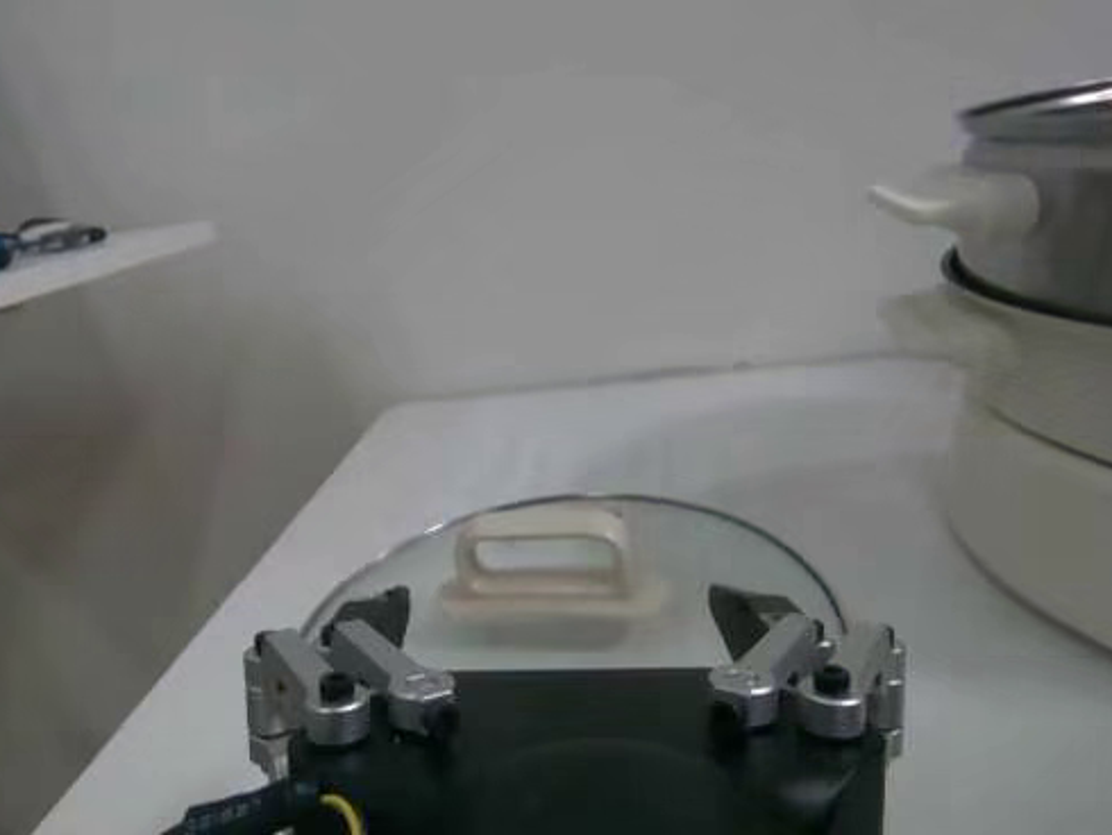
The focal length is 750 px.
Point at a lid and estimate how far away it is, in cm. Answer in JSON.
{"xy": [563, 582], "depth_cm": 36.8}
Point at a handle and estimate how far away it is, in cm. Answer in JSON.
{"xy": [961, 198], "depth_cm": 30.0}
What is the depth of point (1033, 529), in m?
0.326
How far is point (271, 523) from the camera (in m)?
0.846
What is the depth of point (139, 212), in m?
0.737
